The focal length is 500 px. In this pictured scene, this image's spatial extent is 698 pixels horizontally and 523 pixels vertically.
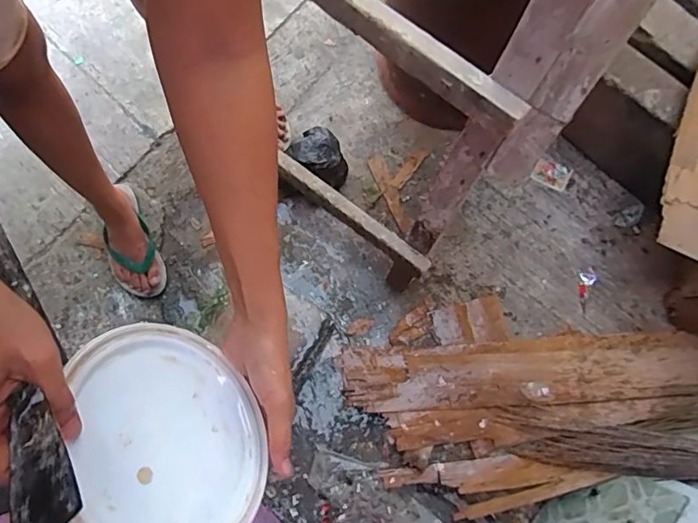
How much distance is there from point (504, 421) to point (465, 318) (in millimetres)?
210

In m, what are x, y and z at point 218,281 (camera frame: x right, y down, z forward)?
(-0.285, 0.044, 1.054)

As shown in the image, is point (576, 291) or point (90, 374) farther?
point (576, 291)

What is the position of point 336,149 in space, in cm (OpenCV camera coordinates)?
(-3.2, -23.6, 106.5)

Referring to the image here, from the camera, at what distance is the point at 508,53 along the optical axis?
1.762ft

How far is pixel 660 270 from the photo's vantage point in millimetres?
1126

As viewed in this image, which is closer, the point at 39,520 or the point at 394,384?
the point at 39,520

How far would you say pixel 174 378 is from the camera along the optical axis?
39.9 centimetres

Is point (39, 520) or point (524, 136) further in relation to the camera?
point (524, 136)

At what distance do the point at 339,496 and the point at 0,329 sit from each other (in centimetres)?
79.9

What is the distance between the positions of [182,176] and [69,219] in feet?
0.85

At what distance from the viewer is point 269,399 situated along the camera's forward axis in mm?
400

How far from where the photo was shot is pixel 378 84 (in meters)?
1.22

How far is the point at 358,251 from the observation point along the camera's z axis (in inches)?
43.46

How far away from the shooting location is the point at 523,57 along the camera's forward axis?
0.53 meters

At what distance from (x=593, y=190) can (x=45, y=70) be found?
109.9 cm

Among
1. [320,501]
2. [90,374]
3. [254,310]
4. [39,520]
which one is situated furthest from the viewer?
[320,501]

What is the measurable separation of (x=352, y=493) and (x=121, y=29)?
1.15 metres

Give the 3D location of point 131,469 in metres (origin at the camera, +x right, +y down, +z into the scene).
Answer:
(-0.154, 0.147, 0.336)

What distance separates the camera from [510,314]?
3.530ft

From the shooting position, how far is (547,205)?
115.7cm

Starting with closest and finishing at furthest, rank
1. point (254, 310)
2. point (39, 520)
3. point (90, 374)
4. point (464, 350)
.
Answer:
point (39, 520) → point (90, 374) → point (254, 310) → point (464, 350)

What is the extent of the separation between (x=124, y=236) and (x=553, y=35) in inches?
31.90
